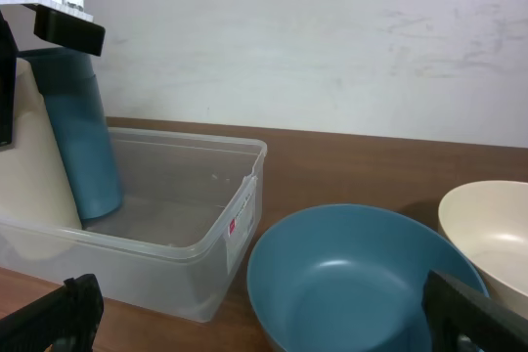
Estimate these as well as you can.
- Where, left or right, would the blue cup at (86, 138) be in a top-bottom flipped copy of the picture?
= left
- If the blue cup at (86, 138) were pushed sideways toward the image's middle, would it go right or left?
= right
